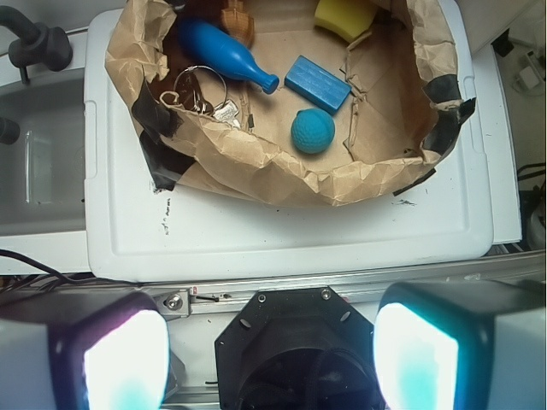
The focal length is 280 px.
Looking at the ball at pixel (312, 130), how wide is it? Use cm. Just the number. 3.9
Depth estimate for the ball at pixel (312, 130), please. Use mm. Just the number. 250
